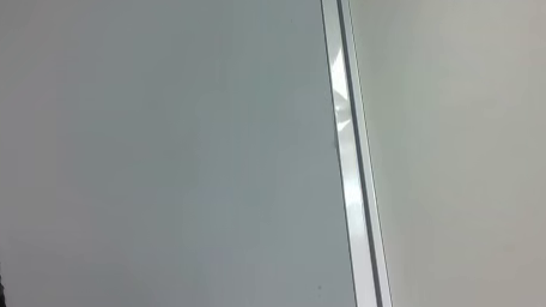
Suppose you drive the end effector forward by 81 cm. Would you still come up short of the spot at 119,43? (Y/N)
Answer: N
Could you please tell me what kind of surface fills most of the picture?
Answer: A smooth, plain greyish surface
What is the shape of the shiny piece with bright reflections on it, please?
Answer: It is a long, narrow, straight strip.
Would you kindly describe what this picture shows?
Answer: The picture shows a smooth grey surface on the left and a plain beige-grey area on the right, separated by a shiny, light-coloured strip with a dark line along it.
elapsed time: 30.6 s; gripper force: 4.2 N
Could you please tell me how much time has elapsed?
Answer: The elapsed time is 30.6 s.
How far is the spot at 119,43 displaced sideways from the gripper fingers?
Answer: About 10 cm left, I think.
